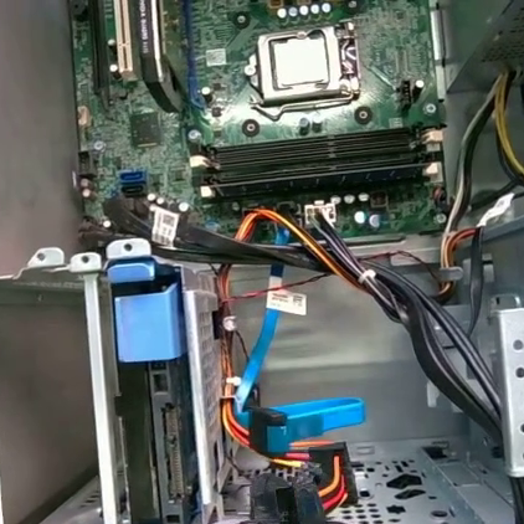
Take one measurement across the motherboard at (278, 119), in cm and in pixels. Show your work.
True size ≈ 24.3 cm
Endpoints: (78, 119), (443, 119)
Size in pixels = 443 - 78 = 365 px
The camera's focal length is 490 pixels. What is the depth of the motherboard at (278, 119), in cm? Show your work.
Distance from the camera = focal length · true size / size in pixels = 490 · 24.3 / 365 = 32.6 cm
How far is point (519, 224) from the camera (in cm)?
21.2
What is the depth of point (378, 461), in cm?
32.7
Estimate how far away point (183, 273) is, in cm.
20.3
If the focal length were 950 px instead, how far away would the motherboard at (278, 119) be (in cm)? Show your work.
Distance from the camera = focal length · true size / size in pixels = 950 · 24.3 / 365 = 63.2 cm
